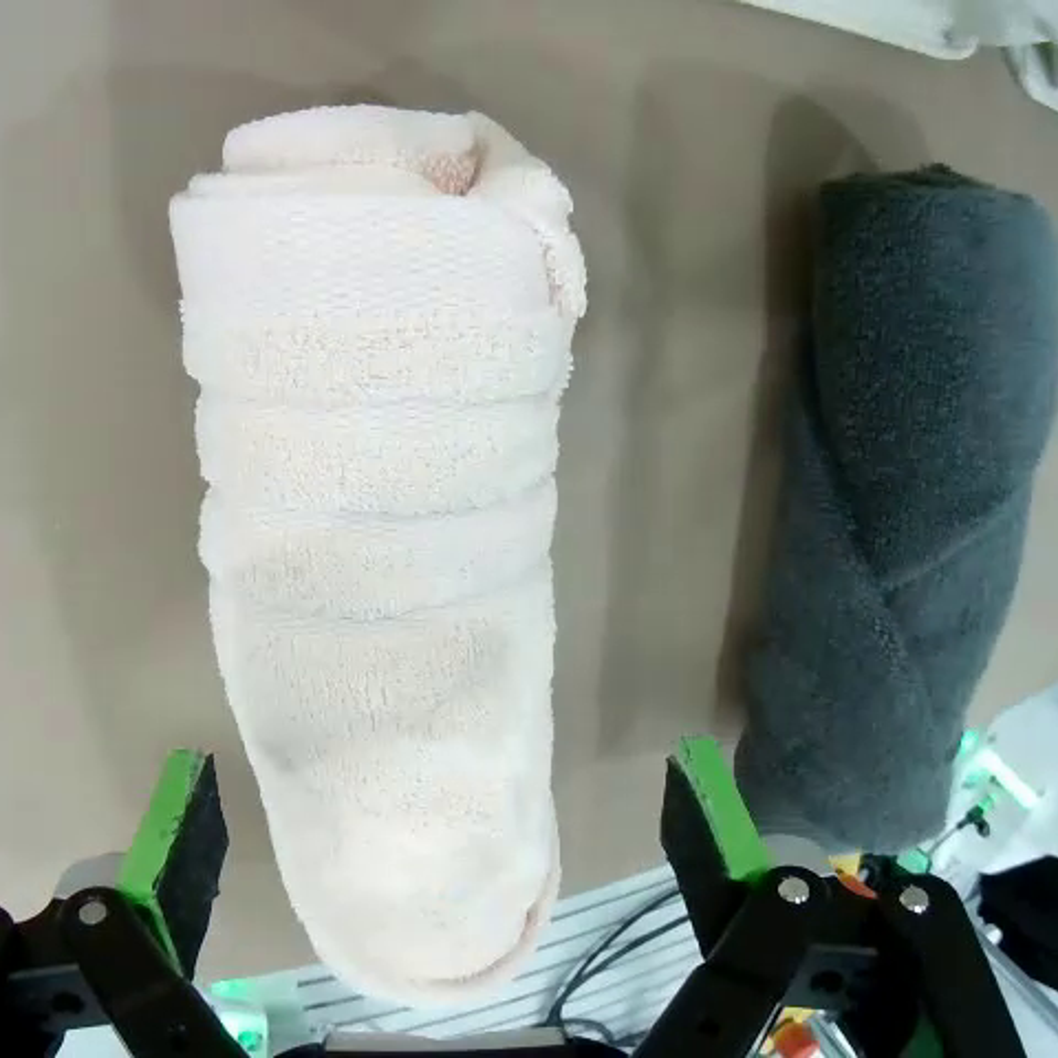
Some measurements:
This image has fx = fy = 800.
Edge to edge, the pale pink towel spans 6.8 centimeters.
